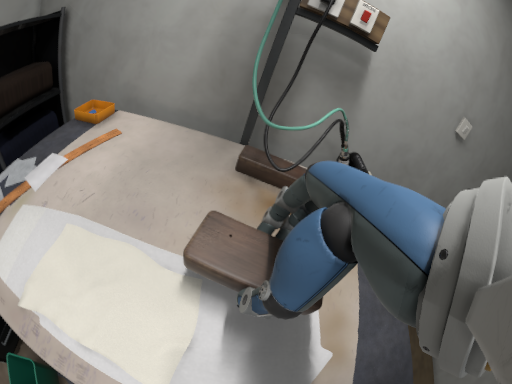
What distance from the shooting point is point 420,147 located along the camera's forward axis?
0.630 meters

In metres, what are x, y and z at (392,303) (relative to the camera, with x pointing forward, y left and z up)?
(0.066, -0.060, -0.049)

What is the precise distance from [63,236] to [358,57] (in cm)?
88.0

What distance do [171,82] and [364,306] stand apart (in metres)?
0.883

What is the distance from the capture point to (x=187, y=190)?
1.437ft

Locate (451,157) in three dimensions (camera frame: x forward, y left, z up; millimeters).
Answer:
(613, -891, 157)

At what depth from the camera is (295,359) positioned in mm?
241

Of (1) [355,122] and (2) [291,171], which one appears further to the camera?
(1) [355,122]

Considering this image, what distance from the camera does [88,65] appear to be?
56.1 cm

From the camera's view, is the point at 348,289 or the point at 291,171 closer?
the point at 348,289

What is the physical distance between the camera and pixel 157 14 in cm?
45.1

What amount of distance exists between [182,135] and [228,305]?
507 mm

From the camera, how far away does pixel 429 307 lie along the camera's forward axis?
0.045 metres

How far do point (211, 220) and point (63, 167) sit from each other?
0.446 metres

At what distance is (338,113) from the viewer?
62.5 cm

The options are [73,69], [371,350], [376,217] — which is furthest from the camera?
[73,69]

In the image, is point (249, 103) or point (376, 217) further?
point (249, 103)

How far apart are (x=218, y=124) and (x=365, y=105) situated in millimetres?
533

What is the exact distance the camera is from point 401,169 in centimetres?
71.2

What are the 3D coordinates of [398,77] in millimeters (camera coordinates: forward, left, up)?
(493, -482, 387)

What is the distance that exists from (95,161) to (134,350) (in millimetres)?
440

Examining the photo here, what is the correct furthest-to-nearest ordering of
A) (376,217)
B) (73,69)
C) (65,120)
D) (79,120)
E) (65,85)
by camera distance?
(65,120)
(65,85)
(73,69)
(79,120)
(376,217)

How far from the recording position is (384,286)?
0.069m
